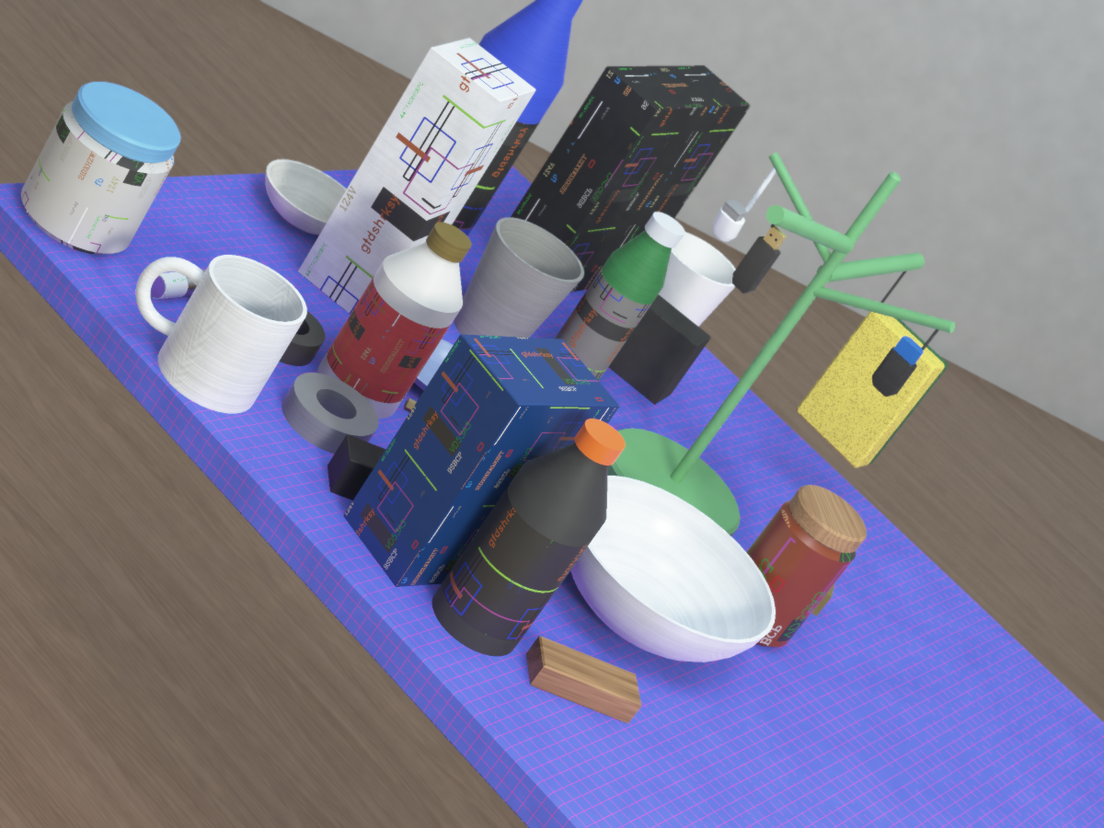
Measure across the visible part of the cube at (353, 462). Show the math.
Actual size ≈ 4.1 cm
Endpoints: (334, 492), (366, 442)
Size in pixels = sqrt((366 - 334)^2 + (492 - 442)^2) = 59 px
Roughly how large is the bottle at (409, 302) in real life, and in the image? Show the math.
Actual size ≈ 13.8 cm
Endpoints: (355, 389), (457, 228)
Size in pixels = sqrt((457 - 355)^2 + (389 - 228)^2) = 191 px
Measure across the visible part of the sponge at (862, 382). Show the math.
Actual size ≈ 7.8 cm
Endpoints: (833, 359), (907, 417)
Size in pixels = sqrt((907 - 833)^2 + (417 - 359)^2) = 94 px
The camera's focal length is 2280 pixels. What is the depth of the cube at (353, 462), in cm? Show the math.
Depth = focal length * actual size / size in pixels = 2280 * 4.1 / 59 = 158.4 cm
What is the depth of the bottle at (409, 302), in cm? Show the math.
Depth = focal length * actual size / size in pixels = 2280 * 13.8 / 191 = 164.7 cm
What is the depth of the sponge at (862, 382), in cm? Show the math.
Depth = focal length * actual size / size in pixels = 2280 * 7.8 / 94 = 189.2 cm
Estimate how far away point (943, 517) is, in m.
4.392
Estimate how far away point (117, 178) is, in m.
1.588
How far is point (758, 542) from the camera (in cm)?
168.7
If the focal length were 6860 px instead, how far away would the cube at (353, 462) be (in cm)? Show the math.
Depth = focal length * actual size / size in pixels = 6860 * 4.1 / 59 = 476.7 cm
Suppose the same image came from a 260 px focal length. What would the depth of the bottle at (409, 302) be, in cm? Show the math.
Depth = focal length * actual size / size in pixels = 260 * 13.8 / 191 = 18.8 cm
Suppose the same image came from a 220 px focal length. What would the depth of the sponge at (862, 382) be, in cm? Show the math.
Depth = focal length * actual size / size in pixels = 220 * 7.8 / 94 = 18.3 cm
